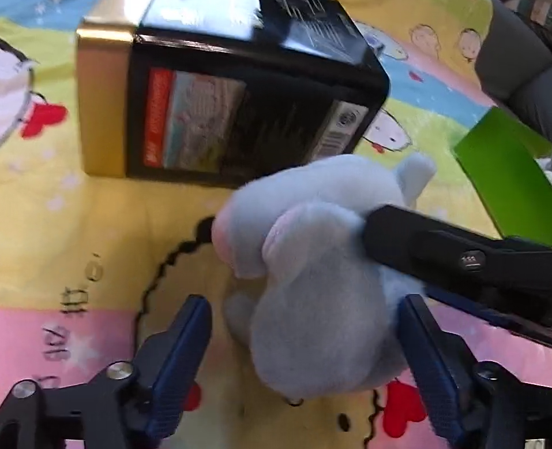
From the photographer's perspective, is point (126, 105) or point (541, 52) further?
point (541, 52)

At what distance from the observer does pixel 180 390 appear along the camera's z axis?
84mm

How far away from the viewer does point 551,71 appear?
2.123 feet

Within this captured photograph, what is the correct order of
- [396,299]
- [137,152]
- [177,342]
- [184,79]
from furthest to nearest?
[137,152] → [184,79] → [396,299] → [177,342]

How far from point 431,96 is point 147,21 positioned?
1.313ft

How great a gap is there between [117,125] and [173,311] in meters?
0.087

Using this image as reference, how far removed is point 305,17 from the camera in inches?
6.49

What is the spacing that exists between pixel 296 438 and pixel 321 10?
0.224m

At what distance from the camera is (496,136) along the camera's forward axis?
11.54 inches

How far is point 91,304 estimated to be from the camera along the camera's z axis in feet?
0.452

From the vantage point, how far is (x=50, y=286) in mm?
134

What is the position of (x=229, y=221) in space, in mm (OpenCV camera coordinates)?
(-15, -1, 116)

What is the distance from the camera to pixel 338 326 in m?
0.107

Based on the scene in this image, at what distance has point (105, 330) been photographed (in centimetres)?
13.4

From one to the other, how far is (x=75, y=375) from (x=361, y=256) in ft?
0.387

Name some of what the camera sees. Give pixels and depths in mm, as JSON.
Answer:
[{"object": "green bin", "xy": [511, 181], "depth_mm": 280}, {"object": "grey-blue plush toy", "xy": [314, 274], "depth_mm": 108}]

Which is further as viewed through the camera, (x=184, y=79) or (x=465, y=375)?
(x=184, y=79)

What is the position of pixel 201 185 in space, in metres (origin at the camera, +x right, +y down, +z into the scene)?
(-0.042, -0.021, 0.196)
